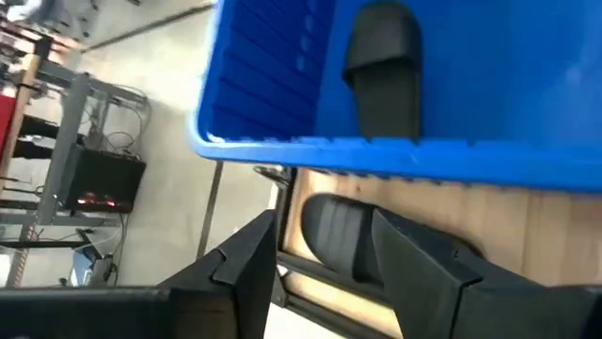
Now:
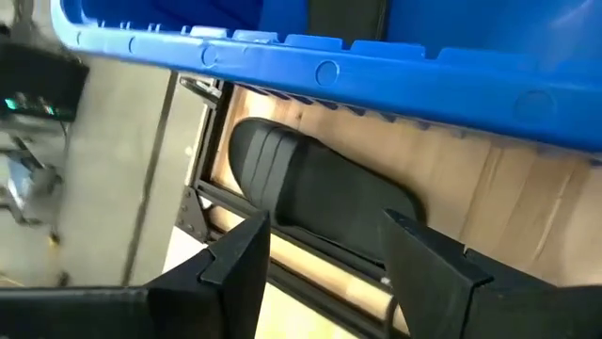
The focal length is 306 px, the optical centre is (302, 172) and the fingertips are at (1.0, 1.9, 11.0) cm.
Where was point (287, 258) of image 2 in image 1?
[363, 315]
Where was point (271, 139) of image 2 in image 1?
[340, 208]
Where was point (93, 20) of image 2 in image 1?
[219, 137]
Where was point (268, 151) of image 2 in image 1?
[339, 218]
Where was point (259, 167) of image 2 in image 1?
[332, 233]
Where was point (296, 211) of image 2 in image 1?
[368, 267]
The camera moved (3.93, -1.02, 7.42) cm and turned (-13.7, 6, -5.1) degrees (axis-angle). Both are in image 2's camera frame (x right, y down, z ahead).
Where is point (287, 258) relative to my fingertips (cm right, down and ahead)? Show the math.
Same point in image 1: (363, 315)
Lens distortion: small
Without the rotation = (363, 315) rotated by (13.7, -6, 5.1) degrees = (318, 235)
Disparity in x = 318 - 287 = 31 px
Pixels from centre = 318 - 302 = 16 px
Depth = (focal length * move right - pixels from centre * move ahead) / disparity = (306 * 3.93 - 16 * 7.42) / 31 = (1202.58 - 118.72) / 31 = 1083.86 / 31 = 35.0 cm
Right of the camera ≈ -1.8 cm
Down from the camera ≈ 10.0 cm
From the fingertips = (right, down, depth) - fingertips = (-1.8, 10.0, 35.0) - (1.0, 1.9, 11.0) = (-2.8, 8.1, 24.0) cm
If I closed now, would that point be between the fingertips? no
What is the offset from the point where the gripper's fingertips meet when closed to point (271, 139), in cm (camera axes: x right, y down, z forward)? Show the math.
Same point in image 1: (340, 208)
Lens distortion: small
Without the rotation = (340, 208) rotated by (13.7, -6, 5.1) degrees = (308, 136)
Disparity in x = 308 - 271 = 37 px
Pixels from centre = 308 - 302 = 6 px
Depth = (focal length * move right - pixels from centre * move ahead) / disparity = (306 * 3.93 - 6 * 7.42) / 37 = (1202.58 - 44.52) / 37 = 1158.06 / 37 = 31.3 cm
Right of the camera = (x - centre x) * depth / focal length = (271 - 302) * 31.3 / 306 = -3.2 cm
Down from the camera = (y - centre y) * depth / focal length = (139 - 172) * 31.3 / 306 = -3.4 cm
From the fingertips = (right, down, depth) - fingertips = (-3.2, -3.4, 31.3) - (1.0, 1.9, 11.0) = (-4.2, -5.3, 20.3) cm
If I closed now, would that point be between the fingertips? no
